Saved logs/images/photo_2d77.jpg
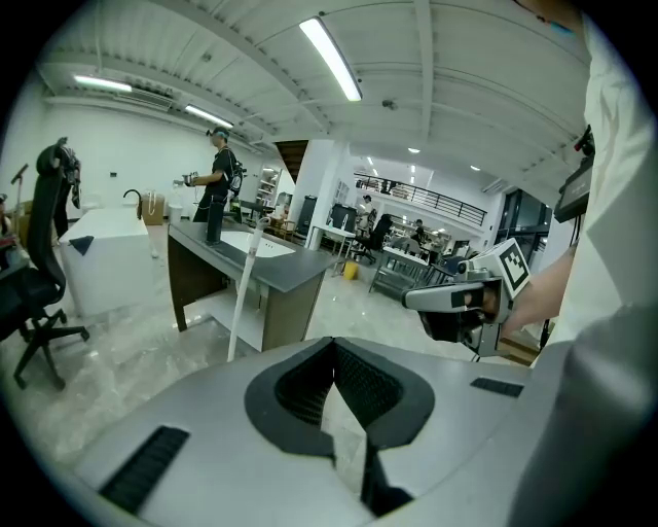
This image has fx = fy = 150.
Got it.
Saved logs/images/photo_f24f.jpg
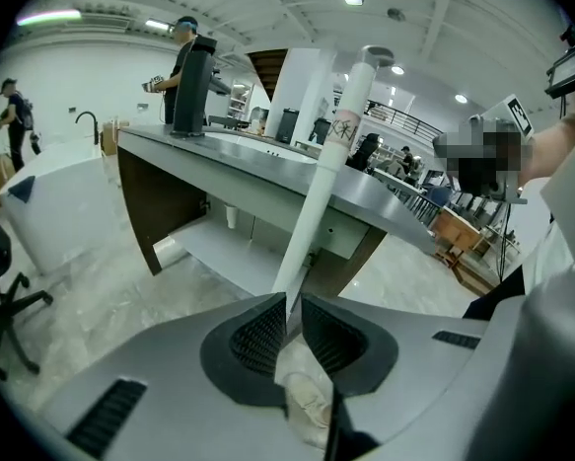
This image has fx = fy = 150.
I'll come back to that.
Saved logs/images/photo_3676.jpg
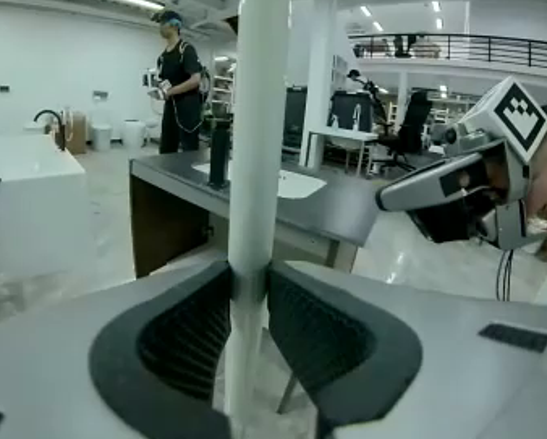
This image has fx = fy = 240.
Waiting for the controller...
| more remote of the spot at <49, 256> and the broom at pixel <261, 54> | the spot at <49, 256> |
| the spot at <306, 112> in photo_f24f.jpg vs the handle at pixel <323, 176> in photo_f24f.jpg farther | the spot at <306, 112> in photo_f24f.jpg |
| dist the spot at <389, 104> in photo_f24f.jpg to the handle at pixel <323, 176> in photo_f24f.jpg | 6739mm |
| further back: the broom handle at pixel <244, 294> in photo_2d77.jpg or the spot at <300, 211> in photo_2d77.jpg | the spot at <300, 211> in photo_2d77.jpg |
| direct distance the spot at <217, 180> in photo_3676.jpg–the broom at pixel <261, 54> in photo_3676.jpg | 575mm |
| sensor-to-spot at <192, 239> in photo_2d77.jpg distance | 510mm |
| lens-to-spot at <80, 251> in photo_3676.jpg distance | 1216mm |
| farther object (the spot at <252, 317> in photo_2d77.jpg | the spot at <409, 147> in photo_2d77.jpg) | the spot at <409, 147> in photo_2d77.jpg |
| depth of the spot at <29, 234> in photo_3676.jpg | 938mm |
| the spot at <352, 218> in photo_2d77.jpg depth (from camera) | 3011mm |
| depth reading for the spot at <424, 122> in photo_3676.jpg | 2792mm |
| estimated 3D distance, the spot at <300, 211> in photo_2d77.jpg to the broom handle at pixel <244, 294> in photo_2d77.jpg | 3332mm |
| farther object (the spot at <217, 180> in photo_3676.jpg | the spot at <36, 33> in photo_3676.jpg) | the spot at <36, 33> in photo_3676.jpg |
